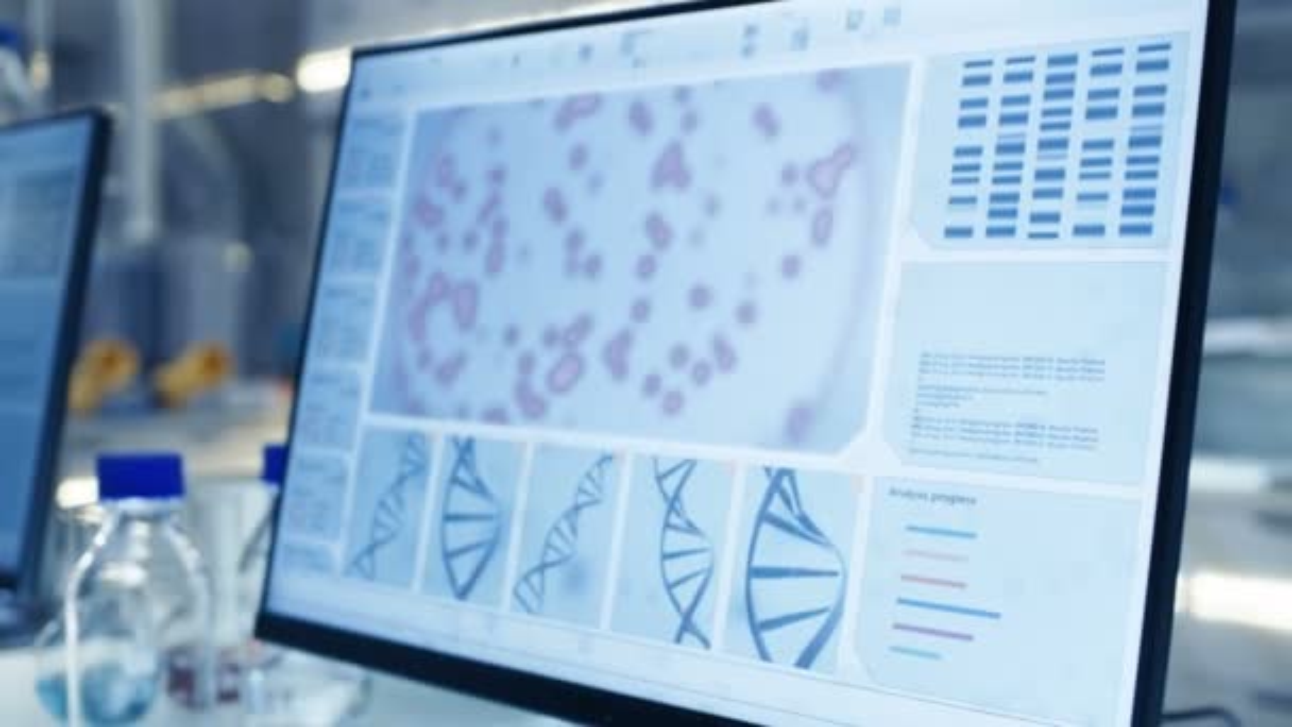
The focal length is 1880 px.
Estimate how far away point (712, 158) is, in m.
1.04
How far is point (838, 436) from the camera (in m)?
0.95
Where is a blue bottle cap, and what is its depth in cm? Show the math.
Location: (141, 477)
Edges: (98, 477), (183, 475)
Size in pixels = √((183 - 98)² + (477 - 475)²) = 85 px
Physical size ≈ 5.3 cm
Depth = focal length · physical size / size in pixels = 1880 · 5.3 / 85 = 117.2 cm
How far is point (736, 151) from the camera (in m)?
1.03
